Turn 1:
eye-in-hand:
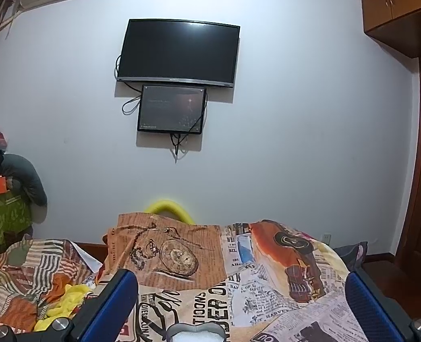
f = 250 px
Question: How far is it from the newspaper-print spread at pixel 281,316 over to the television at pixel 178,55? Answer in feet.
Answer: 4.8 ft

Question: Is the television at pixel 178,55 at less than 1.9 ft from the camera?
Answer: no

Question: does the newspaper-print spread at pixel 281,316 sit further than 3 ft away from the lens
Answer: no

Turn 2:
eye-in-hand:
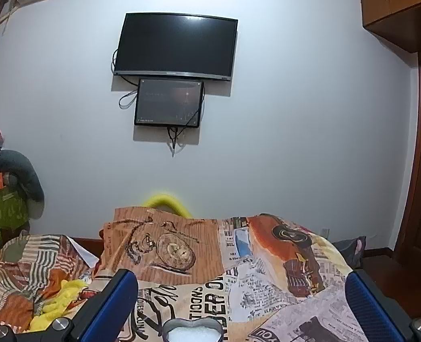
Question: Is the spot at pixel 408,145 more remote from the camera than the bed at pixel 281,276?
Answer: yes

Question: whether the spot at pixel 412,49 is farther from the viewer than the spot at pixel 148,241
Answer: yes

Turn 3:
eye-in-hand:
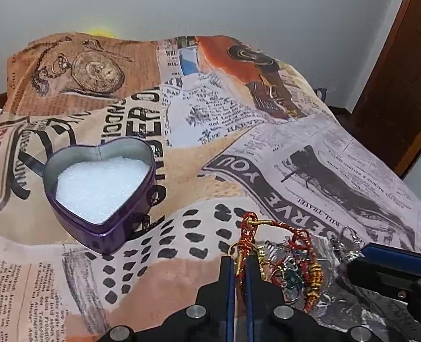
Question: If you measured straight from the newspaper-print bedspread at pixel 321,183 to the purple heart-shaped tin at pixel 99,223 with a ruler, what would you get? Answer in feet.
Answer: 0.7 ft

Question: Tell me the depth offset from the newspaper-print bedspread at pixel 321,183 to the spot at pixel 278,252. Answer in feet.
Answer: -0.3 ft

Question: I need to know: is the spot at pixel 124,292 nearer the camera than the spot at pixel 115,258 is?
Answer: yes

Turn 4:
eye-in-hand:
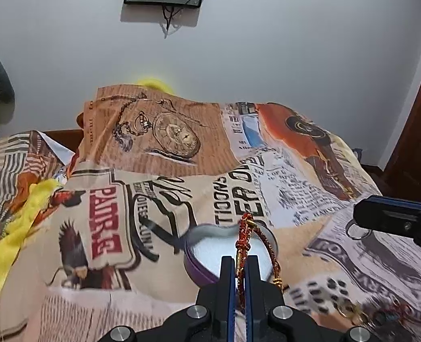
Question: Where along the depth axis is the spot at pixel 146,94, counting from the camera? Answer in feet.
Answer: 2.1 ft

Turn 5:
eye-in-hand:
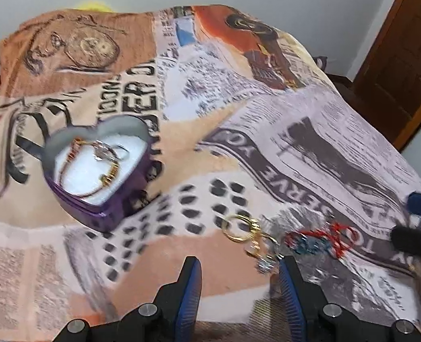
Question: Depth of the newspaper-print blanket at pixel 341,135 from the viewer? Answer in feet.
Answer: 1.0 ft

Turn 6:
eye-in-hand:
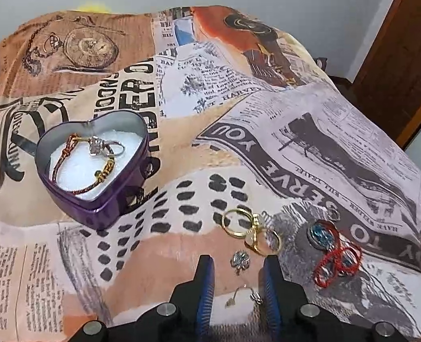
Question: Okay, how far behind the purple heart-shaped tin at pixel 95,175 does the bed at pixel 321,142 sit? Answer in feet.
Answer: 0.2 ft

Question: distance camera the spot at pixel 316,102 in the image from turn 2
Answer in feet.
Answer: 5.2 ft

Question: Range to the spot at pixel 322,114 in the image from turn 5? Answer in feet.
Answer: 1.0 ft

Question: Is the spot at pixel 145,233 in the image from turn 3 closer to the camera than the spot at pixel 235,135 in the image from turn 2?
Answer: yes

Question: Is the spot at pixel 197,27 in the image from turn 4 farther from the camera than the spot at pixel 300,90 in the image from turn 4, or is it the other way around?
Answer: the spot at pixel 300,90 in the image from turn 4

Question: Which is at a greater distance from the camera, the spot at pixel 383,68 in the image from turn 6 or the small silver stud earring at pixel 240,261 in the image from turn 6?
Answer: the spot at pixel 383,68 in the image from turn 6

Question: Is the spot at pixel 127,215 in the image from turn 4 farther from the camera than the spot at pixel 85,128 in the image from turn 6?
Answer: yes

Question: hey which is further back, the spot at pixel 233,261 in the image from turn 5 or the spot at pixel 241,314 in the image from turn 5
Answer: the spot at pixel 233,261 in the image from turn 5

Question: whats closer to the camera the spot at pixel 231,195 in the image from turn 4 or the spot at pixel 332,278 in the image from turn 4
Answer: the spot at pixel 332,278 in the image from turn 4

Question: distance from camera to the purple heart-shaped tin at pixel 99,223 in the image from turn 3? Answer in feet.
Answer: 0.5 ft

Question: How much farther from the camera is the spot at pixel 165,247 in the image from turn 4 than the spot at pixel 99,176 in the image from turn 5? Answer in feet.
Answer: 0.3 ft

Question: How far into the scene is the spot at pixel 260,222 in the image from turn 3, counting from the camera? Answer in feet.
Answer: 0.5 ft

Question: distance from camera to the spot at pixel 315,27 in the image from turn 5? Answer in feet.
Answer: 4.8 ft

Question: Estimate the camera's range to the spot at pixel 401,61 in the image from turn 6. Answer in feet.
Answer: 4.4 ft

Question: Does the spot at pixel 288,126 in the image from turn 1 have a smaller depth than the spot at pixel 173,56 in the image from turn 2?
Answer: no

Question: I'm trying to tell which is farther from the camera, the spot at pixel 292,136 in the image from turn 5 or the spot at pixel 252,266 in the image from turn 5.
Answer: the spot at pixel 292,136 in the image from turn 5

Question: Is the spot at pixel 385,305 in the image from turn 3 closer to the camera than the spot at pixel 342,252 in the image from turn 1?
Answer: yes

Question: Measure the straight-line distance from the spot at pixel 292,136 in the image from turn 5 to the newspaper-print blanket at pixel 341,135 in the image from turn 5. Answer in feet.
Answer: 0.3 ft

